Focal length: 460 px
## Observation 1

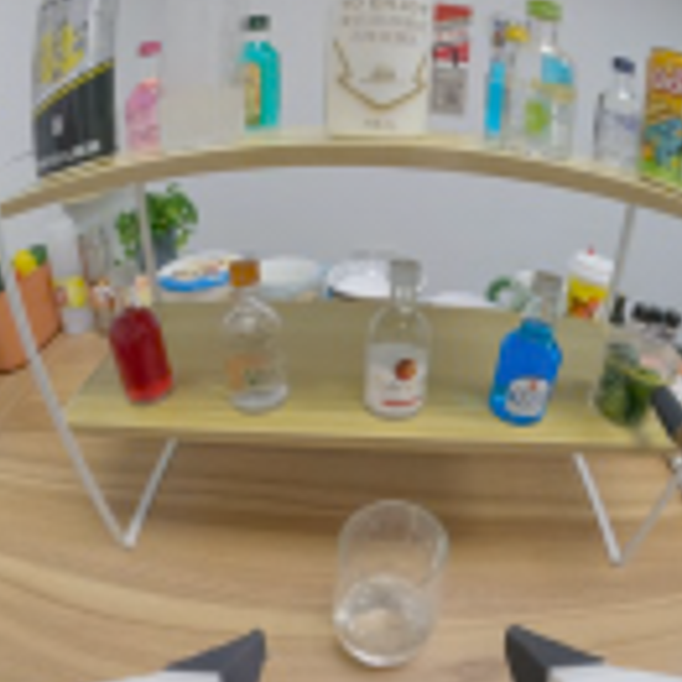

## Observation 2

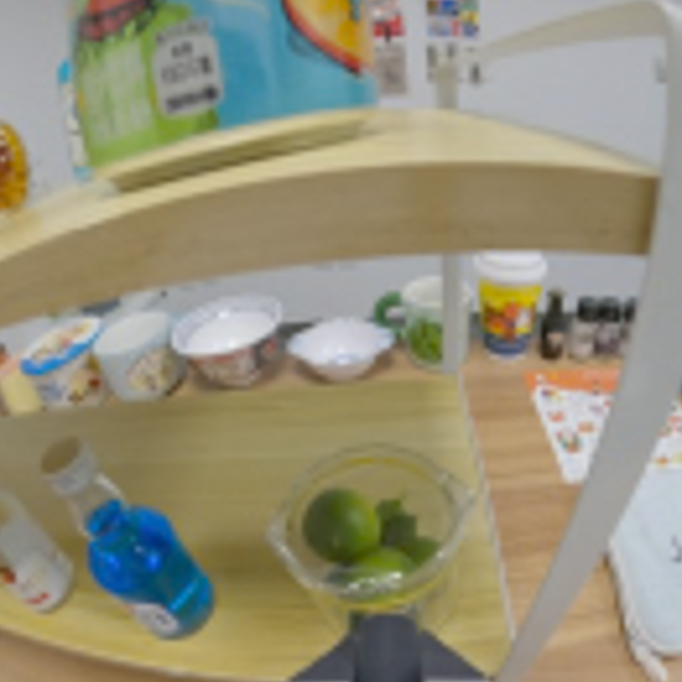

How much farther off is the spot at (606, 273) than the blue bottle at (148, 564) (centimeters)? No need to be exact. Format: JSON {"result_cm": 178}
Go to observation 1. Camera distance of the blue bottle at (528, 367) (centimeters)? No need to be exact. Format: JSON {"result_cm": 26}
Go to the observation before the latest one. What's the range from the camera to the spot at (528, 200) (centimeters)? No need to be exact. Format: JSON {"result_cm": 191}
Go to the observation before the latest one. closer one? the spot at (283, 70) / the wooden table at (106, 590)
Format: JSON {"result": "wooden table at (106, 590)"}
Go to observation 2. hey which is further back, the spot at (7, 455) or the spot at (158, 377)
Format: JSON {"result": "spot at (158, 377)"}
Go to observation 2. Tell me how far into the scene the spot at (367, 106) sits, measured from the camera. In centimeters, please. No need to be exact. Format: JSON {"result_cm": 7}
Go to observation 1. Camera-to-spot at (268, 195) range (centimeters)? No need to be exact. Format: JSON {"result_cm": 203}
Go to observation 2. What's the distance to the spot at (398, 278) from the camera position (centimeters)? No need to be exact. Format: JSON {"result_cm": 203}
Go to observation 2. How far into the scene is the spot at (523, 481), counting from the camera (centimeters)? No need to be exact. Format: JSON {"result_cm": 40}
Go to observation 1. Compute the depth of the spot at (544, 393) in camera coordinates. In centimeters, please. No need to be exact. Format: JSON {"result_cm": 27}
